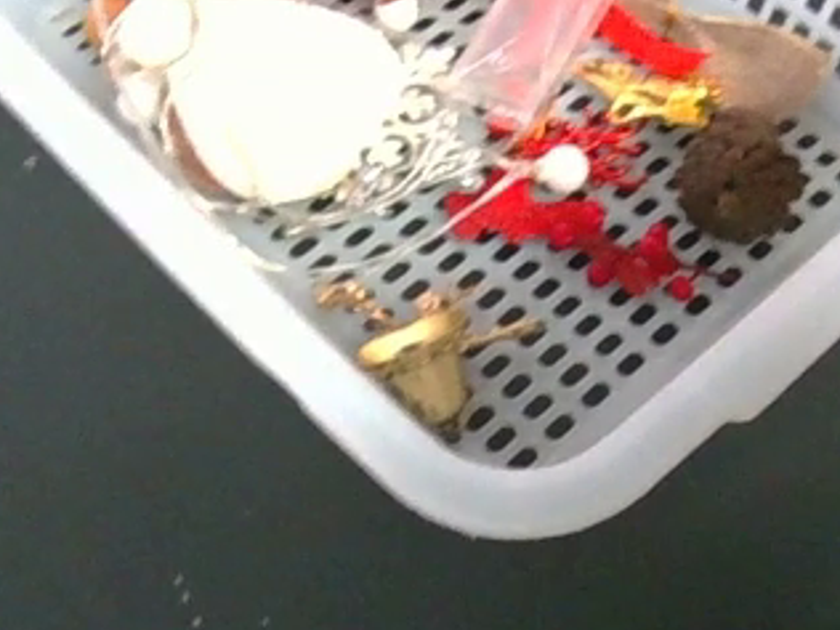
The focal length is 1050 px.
Depth estimate for the cream ornament at (283, 94), please. In meters, please. Just the number. Not visible? Then just say not visible. -> 0.337
Point to a brown ball, then give the depth in meters. Not visible? Then just say not visible. -> (740, 179), 0.323 m
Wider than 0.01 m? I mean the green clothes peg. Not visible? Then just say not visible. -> not visible
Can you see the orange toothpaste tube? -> no
